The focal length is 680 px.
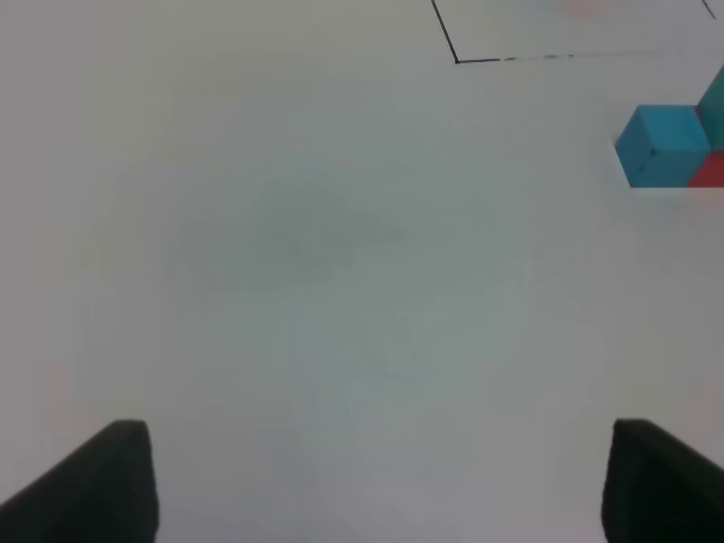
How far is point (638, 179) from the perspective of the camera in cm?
42.4

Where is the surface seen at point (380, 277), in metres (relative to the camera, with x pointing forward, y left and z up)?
(0.376, -0.007, -0.001)

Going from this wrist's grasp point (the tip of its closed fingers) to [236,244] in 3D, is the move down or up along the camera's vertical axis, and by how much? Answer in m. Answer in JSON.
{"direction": "up", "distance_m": 0.047}

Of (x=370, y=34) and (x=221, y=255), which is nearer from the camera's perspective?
(x=221, y=255)

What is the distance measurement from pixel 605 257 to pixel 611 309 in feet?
0.117

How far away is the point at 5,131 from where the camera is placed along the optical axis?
41.7cm

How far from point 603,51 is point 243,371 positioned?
1.166 ft

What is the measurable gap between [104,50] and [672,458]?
0.462m

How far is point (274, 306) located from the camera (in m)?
0.361

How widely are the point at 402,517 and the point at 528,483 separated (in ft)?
0.200

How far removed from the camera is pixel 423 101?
0.461m

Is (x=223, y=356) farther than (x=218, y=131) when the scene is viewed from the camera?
No

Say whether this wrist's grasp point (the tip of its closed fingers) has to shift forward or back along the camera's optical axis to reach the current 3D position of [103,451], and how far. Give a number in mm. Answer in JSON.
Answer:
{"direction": "back", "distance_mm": 20}

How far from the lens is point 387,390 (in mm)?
337

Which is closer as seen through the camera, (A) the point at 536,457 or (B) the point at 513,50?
(A) the point at 536,457

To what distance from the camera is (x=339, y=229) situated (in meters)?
0.394

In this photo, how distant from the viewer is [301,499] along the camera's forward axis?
11.99 inches

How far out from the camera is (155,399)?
1.070 feet

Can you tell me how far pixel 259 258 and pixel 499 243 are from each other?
13.7cm

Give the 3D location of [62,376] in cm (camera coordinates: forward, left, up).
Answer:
(32.9, 14.5, -4.8)

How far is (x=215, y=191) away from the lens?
40.3cm

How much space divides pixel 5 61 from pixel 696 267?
17.69 inches

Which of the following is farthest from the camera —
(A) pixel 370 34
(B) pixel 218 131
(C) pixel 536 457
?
(A) pixel 370 34

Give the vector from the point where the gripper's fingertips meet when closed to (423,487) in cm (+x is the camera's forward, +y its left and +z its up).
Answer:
(18.7, -2.2, -6.5)

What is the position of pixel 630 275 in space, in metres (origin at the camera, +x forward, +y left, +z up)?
(0.390, -0.148, 0.000)

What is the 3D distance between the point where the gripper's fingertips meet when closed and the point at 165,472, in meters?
0.213

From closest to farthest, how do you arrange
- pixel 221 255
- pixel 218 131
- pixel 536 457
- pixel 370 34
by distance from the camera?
1. pixel 536 457
2. pixel 221 255
3. pixel 218 131
4. pixel 370 34
